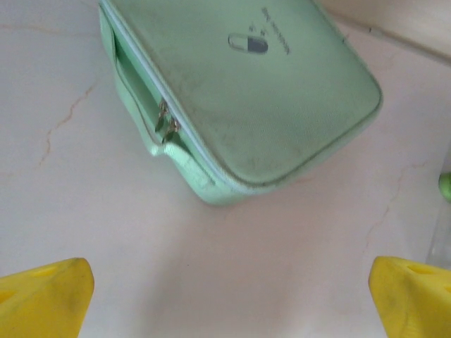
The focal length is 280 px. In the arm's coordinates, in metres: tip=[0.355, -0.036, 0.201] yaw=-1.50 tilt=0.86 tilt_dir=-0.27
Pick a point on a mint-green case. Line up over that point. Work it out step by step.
Mint-green case: at (268, 105)
Where the gripper would land: (159, 270)
Offset right in the image ≈ 0.071 m
Offset up in the image ≈ 0.132 m
Image right, in the arm's axes = (cos(yaw), sin(yaw)) = (cos(-1.50), sin(-1.50)) = (0.071, -0.997)
Image up, in the arm's axes = (-sin(yaw), cos(yaw)) = (0.997, 0.071)
Move = offset right × image right + offset up × image up = 0.071 × (0.071, -0.997) + 0.132 × (0.997, 0.071) = (0.137, -0.061) m
Goal = tip + move = (0.355, -0.036) + (0.137, -0.061) = (0.492, -0.097) m
Length of the move = √(0.137² + (-0.061)²) = 0.150 m
Lined up to begin with (within 0.02 m)? 0.150 ≥ 0.02, so no
